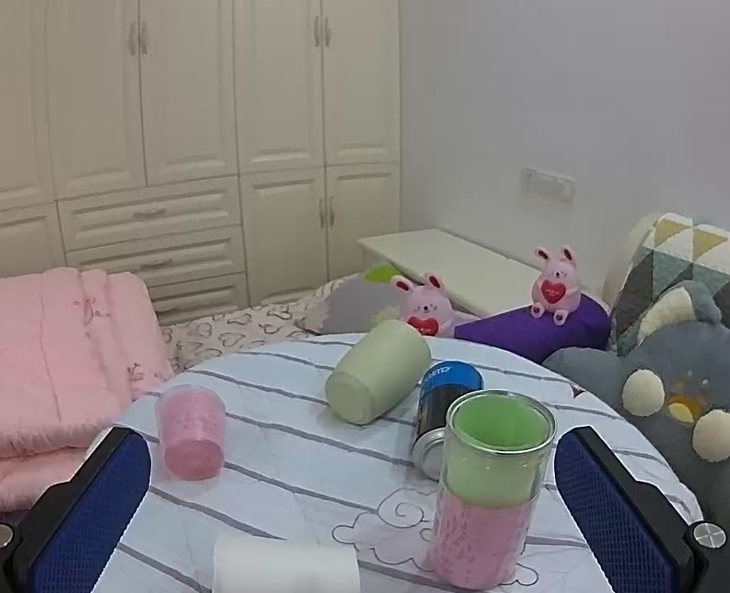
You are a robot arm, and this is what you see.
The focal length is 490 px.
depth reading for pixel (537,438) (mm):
283
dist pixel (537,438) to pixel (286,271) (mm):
2039
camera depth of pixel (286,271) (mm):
2256
